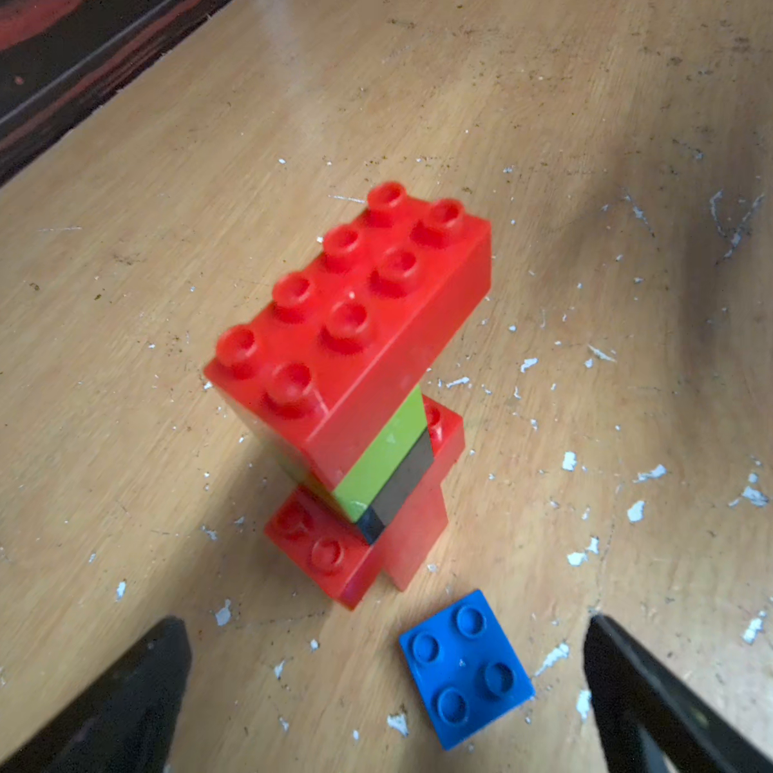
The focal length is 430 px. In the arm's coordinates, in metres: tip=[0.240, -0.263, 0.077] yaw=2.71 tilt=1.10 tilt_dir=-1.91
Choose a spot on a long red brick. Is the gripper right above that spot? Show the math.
Long red brick: at (344, 287)
Going straight down, the gripper lands at: (408, 661)
Gap right in the picture: about 0.003 m
Gap up in the picture: about 0.054 m
Picture right, in the arm's axes = (cos(yaw), sin(yaw)) = (cos(2.71), sin(2.71)) = (-0.908, 0.418)
Picture up, in the arm's axes = (-sin(yaw), cos(yaw)) = (-0.418, -0.908)
Move = gap right * picture right + gap up * picture up = 0.003 * (-0.908, 0.418) + 0.054 * (-0.418, -0.908) = (-0.025, -0.048) m
New position = tip + move = (0.240, -0.263) + (-0.025, -0.048) = (0.215, -0.311) m
Distance to move = sqrt((-0.025)^2 + (-0.048)^2) = 0.054 m
Lined up (within 0.02 m)? 0.054 >= 0.02, so no
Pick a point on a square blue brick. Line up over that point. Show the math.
Square blue brick: at (464, 669)
Going straight down, the gripper lands at: (408, 661)
Gap right in the picture: about 0.017 m
Gap up in the picture: about -0.002 m
Picture right, in the arm's axes = (cos(yaw), sin(yaw)) = (cos(2.71), sin(2.71)) = (-0.908, 0.418)
Picture up, in the arm's axes = (-sin(yaw), cos(yaw)) = (-0.418, -0.908)
Move = gap right * picture right + gap up * picture up = 0.017 * (-0.908, 0.418) + (-0.002) * (-0.418, -0.908) = (-0.015, 0.009) m
New position = tip + move = (0.240, -0.263) + (-0.015, 0.009) = (0.225, -0.254) m
Distance to move = sqrt((-0.015)^2 + 0.009^2) = 0.017 m
Already lined up (within 0.02 m)? 0.017 < 0.02, so yes
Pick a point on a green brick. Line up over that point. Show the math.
Green brick: at (384, 455)
Going straight down, the gripper lands at: (408, 661)
Gap right in the picture: about 0.005 m, ignoring height (the point only appears left of the landing spot because of the viewpoint)
Gap up in the picture: about 0.032 m
Picture right, in the arm's axes = (cos(yaw), sin(yaw)) = (cos(2.71), sin(2.71)) = (-0.908, 0.418)
Picture up, in the arm's axes = (-sin(yaw), cos(yaw)) = (-0.418, -0.908)
Move = gap right * picture right + gap up * picture up = 0.005 * (-0.908, 0.418) + 0.032 * (-0.418, -0.908) = (-0.018, -0.027) m
New position = tip + move = (0.240, -0.263) + (-0.018, -0.027) = (0.222, -0.290) m
Distance to move = sqrt((-0.018)^2 + (-0.027)^2) = 0.032 m
Already lined up (within 0.02 m)? 0.032 >= 0.02, so no
